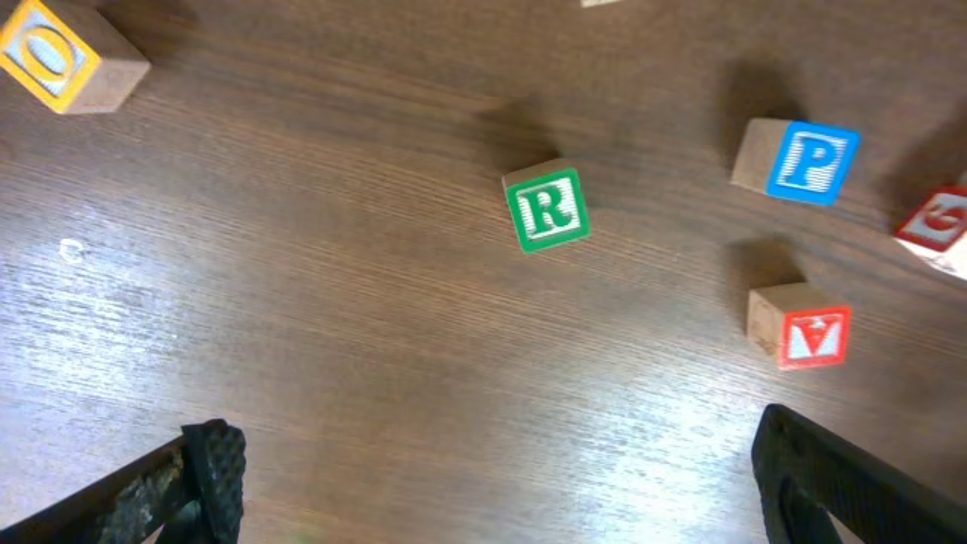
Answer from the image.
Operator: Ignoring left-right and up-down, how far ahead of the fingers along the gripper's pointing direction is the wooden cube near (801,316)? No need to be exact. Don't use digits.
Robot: Twelve centimetres
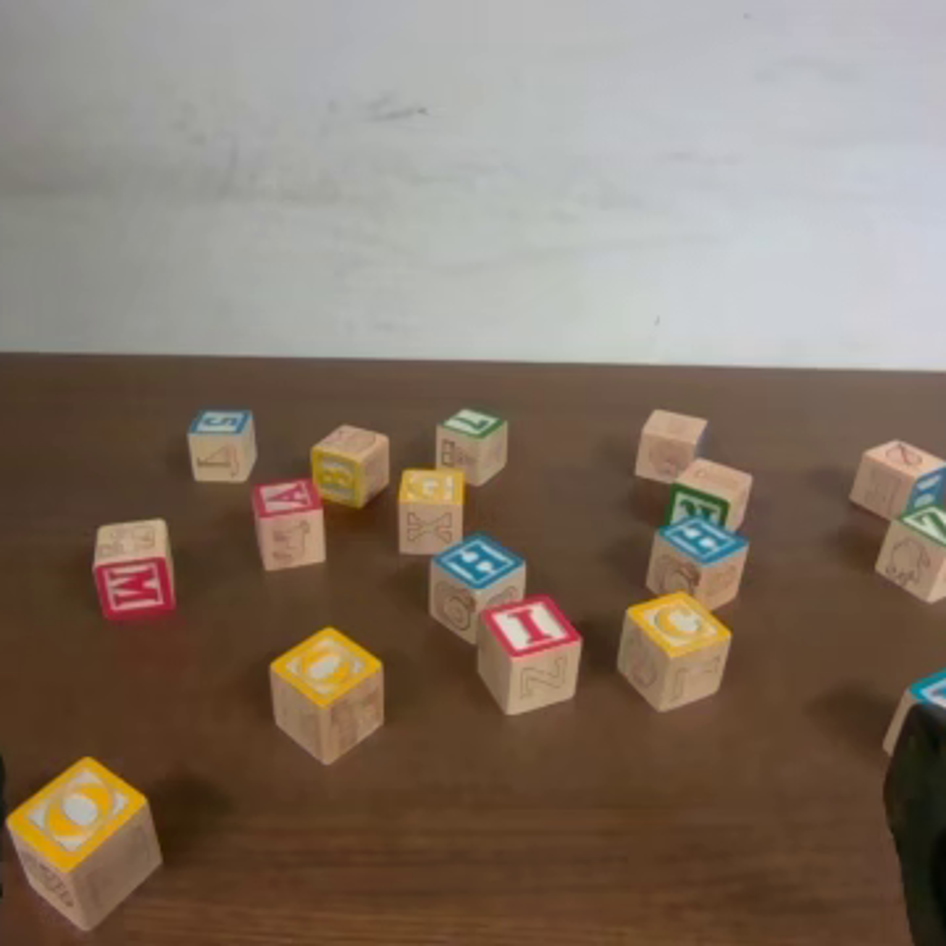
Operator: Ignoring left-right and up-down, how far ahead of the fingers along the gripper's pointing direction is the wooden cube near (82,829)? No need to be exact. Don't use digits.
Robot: Eleven centimetres
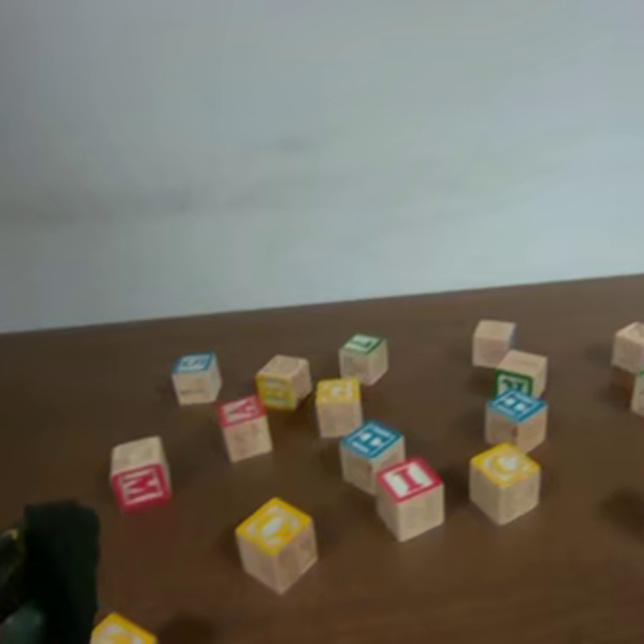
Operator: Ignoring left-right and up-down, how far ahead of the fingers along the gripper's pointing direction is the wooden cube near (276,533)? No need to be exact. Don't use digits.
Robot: Sixteen centimetres
